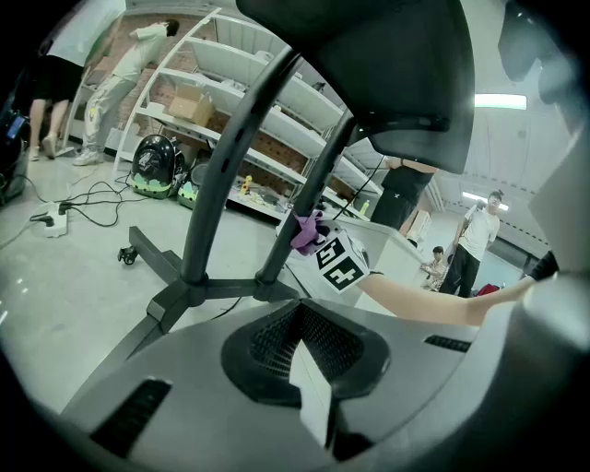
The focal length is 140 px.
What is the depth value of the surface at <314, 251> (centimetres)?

31.1 cm from the camera.

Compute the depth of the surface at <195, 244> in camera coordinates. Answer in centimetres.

Looks like 21.6 cm.

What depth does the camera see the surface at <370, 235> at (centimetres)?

Estimated at 43.5 cm.

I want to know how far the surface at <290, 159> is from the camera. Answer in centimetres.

Close to 182.7 cm.

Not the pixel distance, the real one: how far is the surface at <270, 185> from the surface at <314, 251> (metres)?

Roughly 1.758 m in a straight line.

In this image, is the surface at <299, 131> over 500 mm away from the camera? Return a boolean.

True

